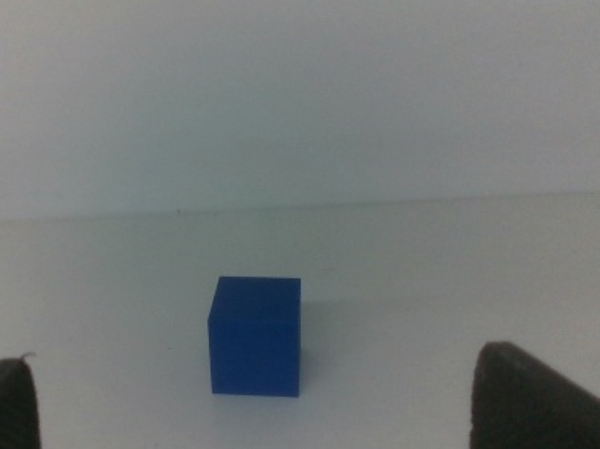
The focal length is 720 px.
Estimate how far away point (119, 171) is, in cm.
62.3
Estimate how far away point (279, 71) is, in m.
0.586
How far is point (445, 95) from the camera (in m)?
0.599
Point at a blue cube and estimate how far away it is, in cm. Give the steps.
Pixel: (254, 321)
Edge pixels: (254, 277), (254, 394)
Size in the image = 394 - 277 = 117 px
Real size ~ 6.8 cm
Depth = focal length * real size / size in the image = 720 * 6.8 / 117 = 41.8 cm
